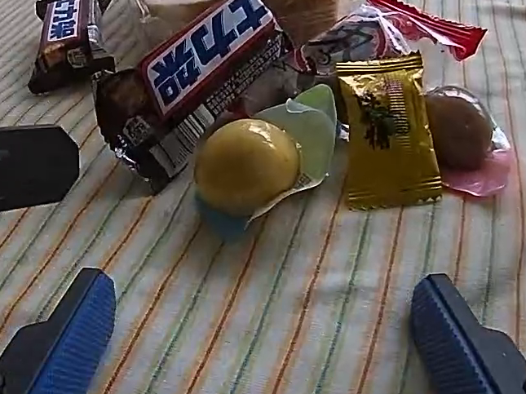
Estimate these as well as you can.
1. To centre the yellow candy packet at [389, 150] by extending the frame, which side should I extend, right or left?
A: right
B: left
A
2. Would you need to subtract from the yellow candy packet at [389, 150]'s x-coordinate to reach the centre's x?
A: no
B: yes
B
